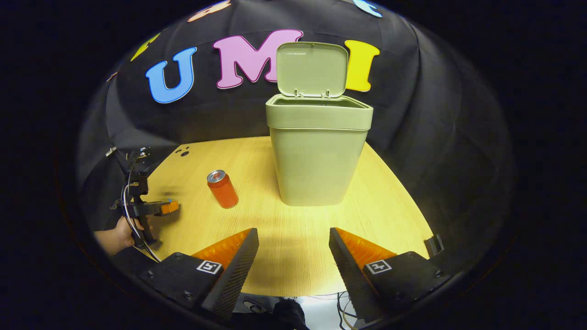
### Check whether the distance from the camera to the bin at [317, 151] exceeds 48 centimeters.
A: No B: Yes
A

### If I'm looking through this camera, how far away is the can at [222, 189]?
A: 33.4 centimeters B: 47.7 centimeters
A

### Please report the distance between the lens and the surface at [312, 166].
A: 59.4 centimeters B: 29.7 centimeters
B

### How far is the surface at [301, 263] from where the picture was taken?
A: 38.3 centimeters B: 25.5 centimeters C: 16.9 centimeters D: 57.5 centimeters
B

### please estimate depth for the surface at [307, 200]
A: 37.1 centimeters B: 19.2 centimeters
A

